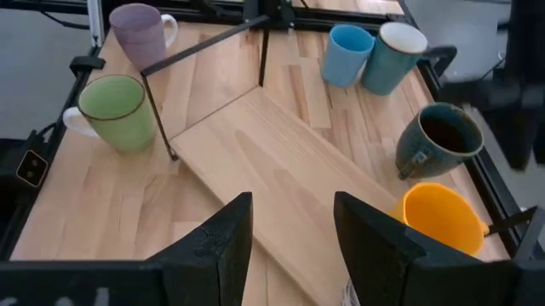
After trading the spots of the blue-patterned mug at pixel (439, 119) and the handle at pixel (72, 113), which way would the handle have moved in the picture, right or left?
Right
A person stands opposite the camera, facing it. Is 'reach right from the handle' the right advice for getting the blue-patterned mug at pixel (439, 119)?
No
